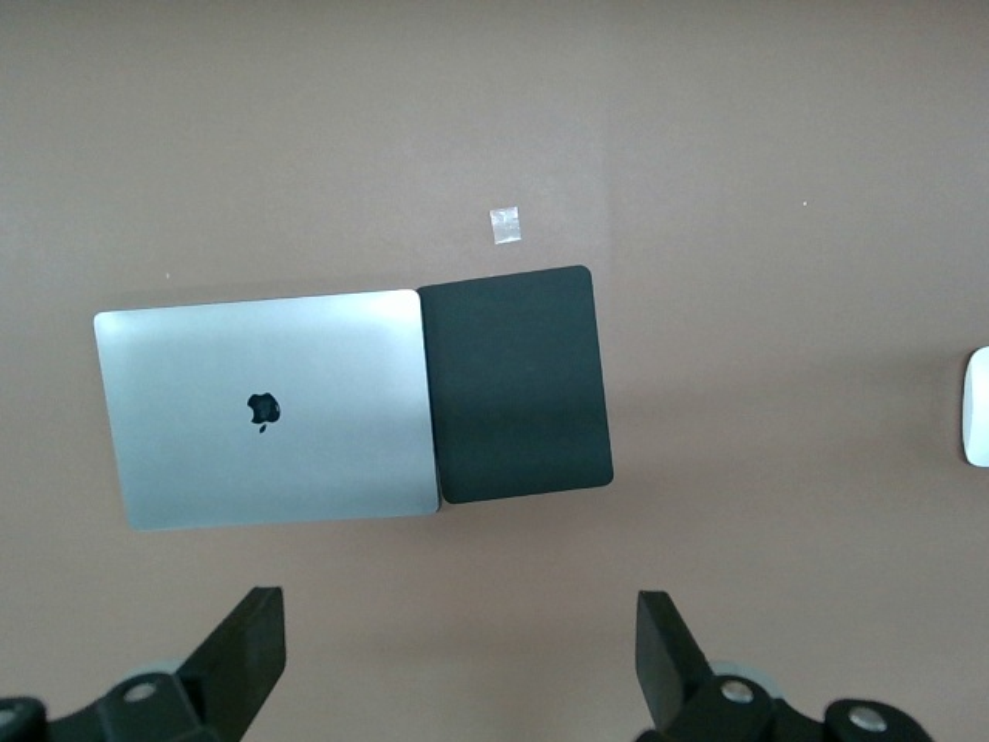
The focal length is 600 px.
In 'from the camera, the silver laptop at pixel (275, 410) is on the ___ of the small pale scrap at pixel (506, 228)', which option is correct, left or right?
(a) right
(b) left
b
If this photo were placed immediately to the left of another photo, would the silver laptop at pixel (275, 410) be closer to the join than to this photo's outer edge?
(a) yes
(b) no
b
